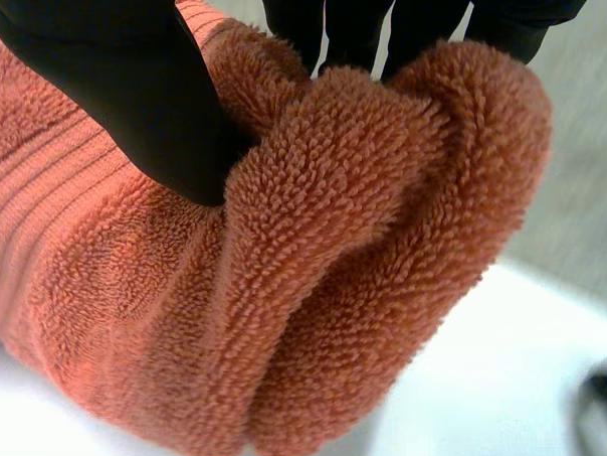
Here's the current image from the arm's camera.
Q1. From this vantage point, how far off is the spot at pixel x=428, y=388?
(A) 24 in
(B) 11 in
A1. (B)

Q2. From this vantage point, how far off is the spot at pixel x=526, y=425?
(A) 11 in
(B) 24 in
(C) 50 in
A2. (A)

Q3. From this vantage point, how far off is the spot at pixel x=545, y=303?
(A) 28 in
(B) 62 in
(C) 19 in
(D) 42 in
A3. (C)

Q4. From this vantage point, how far off is the spot at pixel x=589, y=120?
(A) 18 in
(B) 30 in
A4. (A)

Q5. From this vantage point, how far off is the spot at pixel x=492, y=324?
(A) 6 in
(B) 15 in
(C) 10 in
A5. (B)

Q6. From this vantage point, how far off is the spot at pixel x=529, y=265?
(A) 22 in
(B) 11 in
A6. (A)

